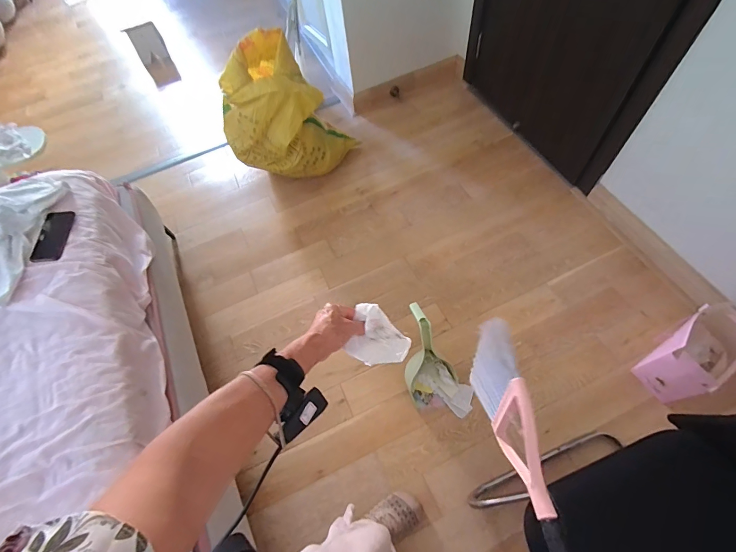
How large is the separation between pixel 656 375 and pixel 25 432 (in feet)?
5.373

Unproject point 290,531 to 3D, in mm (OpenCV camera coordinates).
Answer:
(-227, 755, 1054)

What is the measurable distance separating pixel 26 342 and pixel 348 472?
93.0 cm

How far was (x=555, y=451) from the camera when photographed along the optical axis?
3.501ft

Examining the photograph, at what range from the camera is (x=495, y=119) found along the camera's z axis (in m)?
1.748

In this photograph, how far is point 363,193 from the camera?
163.1cm

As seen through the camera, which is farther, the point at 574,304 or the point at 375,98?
the point at 375,98

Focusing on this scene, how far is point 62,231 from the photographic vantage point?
1.035 meters

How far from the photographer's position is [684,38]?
960 mm

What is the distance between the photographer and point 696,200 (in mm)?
1160

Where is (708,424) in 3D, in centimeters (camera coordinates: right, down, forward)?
(87.8, 38.3, 92.2)

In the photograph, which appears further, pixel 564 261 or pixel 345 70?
pixel 345 70

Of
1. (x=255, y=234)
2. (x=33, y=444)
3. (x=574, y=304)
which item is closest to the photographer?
(x=33, y=444)

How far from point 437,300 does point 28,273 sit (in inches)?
48.84

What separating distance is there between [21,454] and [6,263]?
0.539 m

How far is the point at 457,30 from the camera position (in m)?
1.773

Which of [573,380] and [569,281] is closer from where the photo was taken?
[573,380]

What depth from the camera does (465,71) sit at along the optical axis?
185.9cm

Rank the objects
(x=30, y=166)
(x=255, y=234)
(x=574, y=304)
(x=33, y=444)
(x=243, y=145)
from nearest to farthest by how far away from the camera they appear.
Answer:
(x=33, y=444), (x=574, y=304), (x=243, y=145), (x=255, y=234), (x=30, y=166)

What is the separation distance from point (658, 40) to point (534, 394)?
1112 mm

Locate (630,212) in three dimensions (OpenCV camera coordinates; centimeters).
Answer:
(99.4, -24.1, 135.6)

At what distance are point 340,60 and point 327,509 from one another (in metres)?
1.921

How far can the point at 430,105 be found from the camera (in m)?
1.853
